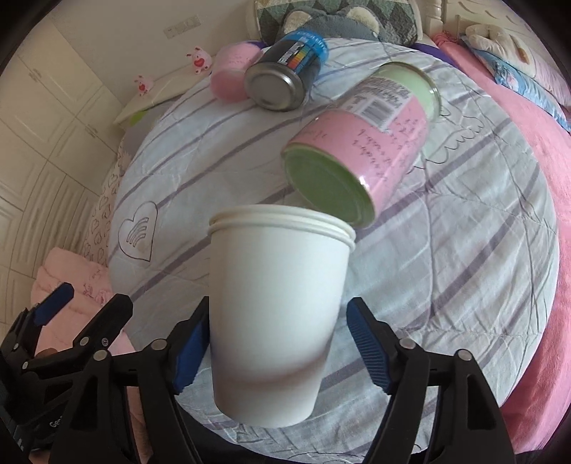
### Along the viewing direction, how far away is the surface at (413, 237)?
Around 126 millimeters.

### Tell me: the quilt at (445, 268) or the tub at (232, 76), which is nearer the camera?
The quilt.

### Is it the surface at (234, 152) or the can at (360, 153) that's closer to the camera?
The can at (360, 153).

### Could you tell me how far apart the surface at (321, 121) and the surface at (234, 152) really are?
Around 110 millimeters.

